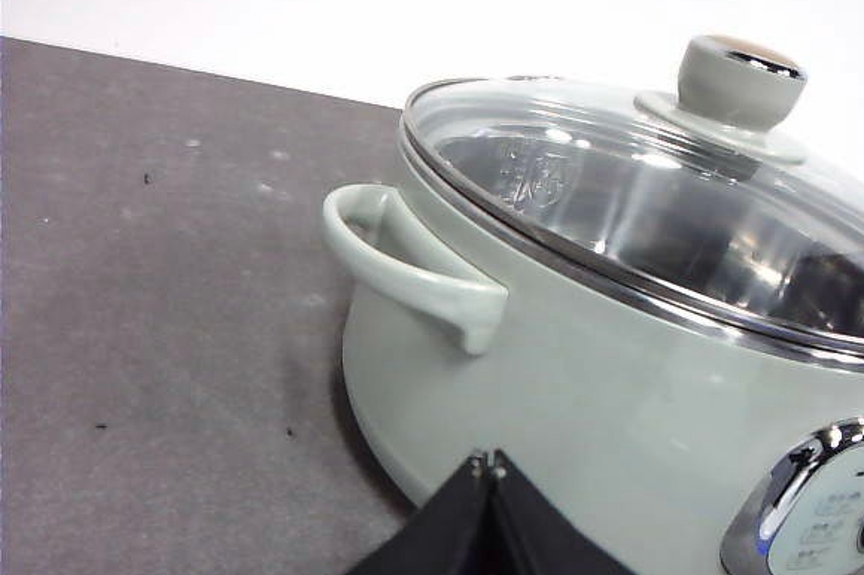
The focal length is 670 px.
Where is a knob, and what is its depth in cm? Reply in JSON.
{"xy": [736, 82], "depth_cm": 24.3}
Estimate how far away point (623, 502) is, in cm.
21.2
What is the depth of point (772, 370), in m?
0.189
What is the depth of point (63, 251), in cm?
36.4
